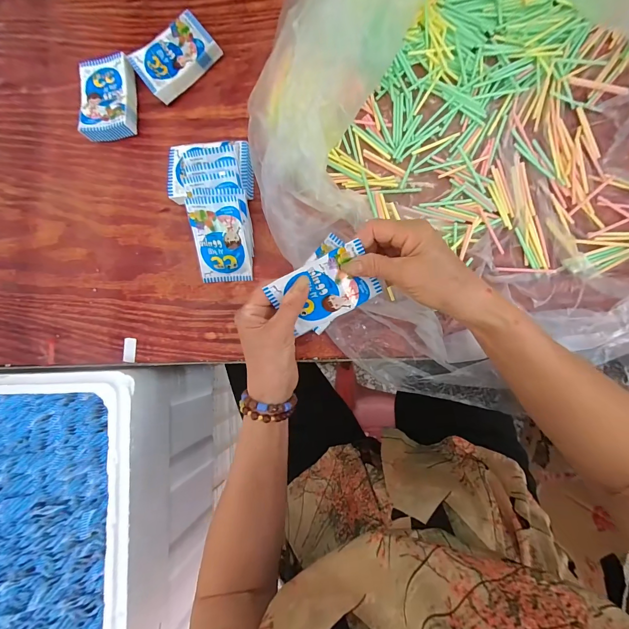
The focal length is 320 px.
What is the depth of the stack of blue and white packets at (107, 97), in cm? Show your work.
Opposite edges: (108, 55), (107, 141)
Real size ≈ 12.0 cm
Apparent size = √((108 - 107)² + (141 - 55)²) = 86 px
Depth = focal length · real size / apparent size = 320 · 12.0 / 86 = 44.7 cm
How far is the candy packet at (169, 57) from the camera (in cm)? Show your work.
Opposite edges: (144, 83), (207, 32)
Real size ≈ 11.2 cm
Apparent size = √((207 - 144)² + (83 - 32)²) = 81 px
Depth = focal length · real size / apparent size = 320 · 11.2 / 81 = 44.2 cm
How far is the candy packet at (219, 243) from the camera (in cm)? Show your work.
Opposite edges: (218, 195), (218, 282)
Real size ≈ 10.8 cm
Apparent size = 282 - 195 = 87 px
Depth = focal length · real size / apparent size = 320 · 10.8 / 87 = 39.7 cm
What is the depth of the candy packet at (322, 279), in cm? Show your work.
Opposite edges: (272, 307), (363, 246)
Real size ≈ 10.8 cm
Apparent size = √((363 - 272)² + (307 - 246)²) = 110 px
Depth = focal length · real size / apparent size = 320 · 10.8 / 110 = 31.4 cm
